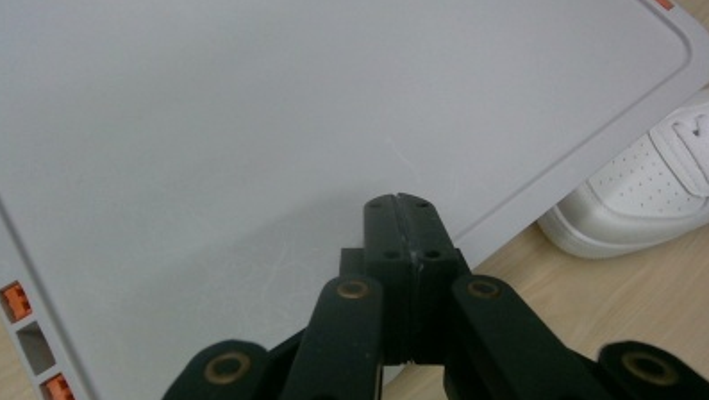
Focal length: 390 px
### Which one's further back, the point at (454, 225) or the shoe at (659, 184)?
The shoe at (659, 184).

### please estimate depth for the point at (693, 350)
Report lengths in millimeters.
275 mm.

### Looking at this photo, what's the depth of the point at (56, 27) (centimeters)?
14.2 cm.

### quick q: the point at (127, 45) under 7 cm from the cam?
No.

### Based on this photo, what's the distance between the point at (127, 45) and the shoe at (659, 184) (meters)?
0.307 m.

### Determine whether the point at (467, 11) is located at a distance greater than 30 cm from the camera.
No.

